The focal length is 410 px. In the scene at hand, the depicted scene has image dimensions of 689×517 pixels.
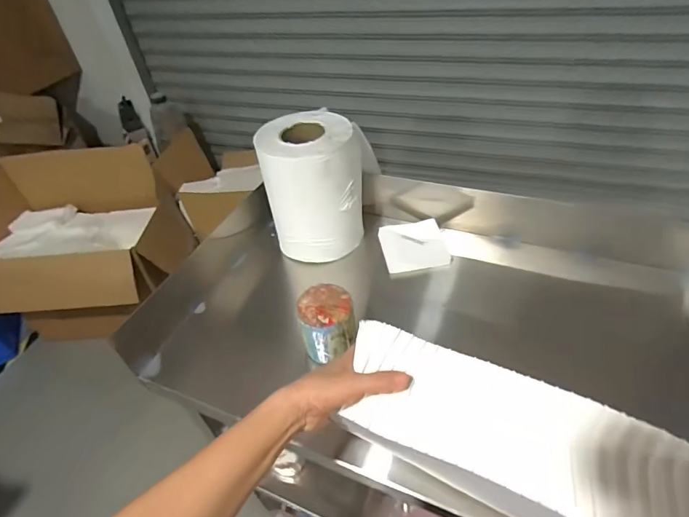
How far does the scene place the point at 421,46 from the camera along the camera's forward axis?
7.797ft

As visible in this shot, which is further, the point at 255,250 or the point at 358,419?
the point at 255,250

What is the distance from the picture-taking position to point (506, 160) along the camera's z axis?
2.495 meters

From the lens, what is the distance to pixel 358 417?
43.0 centimetres

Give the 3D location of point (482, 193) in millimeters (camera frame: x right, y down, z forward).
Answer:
(261, -123, 788)

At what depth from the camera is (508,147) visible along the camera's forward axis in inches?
97.63

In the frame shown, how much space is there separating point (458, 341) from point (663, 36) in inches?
78.44

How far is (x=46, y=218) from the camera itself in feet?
5.928

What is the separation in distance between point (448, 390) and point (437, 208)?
0.469 m

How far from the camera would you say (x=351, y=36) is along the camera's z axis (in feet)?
7.658

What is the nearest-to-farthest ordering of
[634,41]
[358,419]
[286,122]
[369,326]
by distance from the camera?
1. [358,419]
2. [369,326]
3. [286,122]
4. [634,41]

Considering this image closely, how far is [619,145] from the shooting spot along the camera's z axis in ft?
7.437

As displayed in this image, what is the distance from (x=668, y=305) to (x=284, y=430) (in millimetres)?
699

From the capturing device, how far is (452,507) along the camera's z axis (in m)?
0.530

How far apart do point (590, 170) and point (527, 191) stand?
0.341m

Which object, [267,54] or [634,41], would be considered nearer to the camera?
[634,41]

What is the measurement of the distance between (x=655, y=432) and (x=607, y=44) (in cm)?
231.0

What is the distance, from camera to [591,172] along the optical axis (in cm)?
234.8

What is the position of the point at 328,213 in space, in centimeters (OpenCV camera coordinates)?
(-2.9, -8.0, 74.7)

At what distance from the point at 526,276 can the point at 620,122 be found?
195.0 cm

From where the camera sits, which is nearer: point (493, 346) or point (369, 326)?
point (369, 326)

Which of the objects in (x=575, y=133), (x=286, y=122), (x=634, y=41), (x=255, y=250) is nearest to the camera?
(x=286, y=122)

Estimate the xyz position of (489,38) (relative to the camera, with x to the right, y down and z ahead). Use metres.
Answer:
(0.790, -1.197, 2.273)
